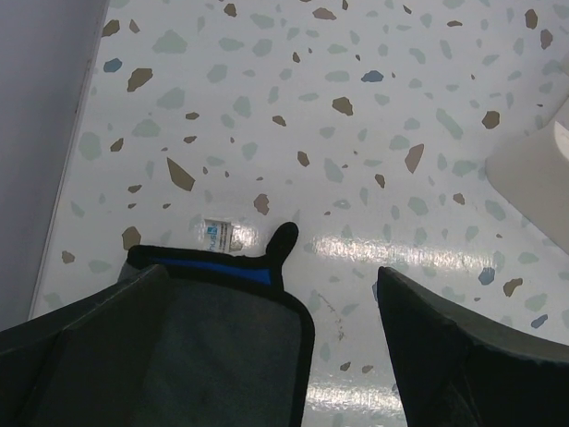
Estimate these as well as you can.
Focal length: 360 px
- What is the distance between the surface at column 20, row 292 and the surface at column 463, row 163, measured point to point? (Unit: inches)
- 14.4 inches.
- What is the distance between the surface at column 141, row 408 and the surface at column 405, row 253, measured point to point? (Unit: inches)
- 8.8 inches.
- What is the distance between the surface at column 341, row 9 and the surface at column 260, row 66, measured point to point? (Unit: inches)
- 3.7 inches.
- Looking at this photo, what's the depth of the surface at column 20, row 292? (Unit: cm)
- 27.4 centimeters.
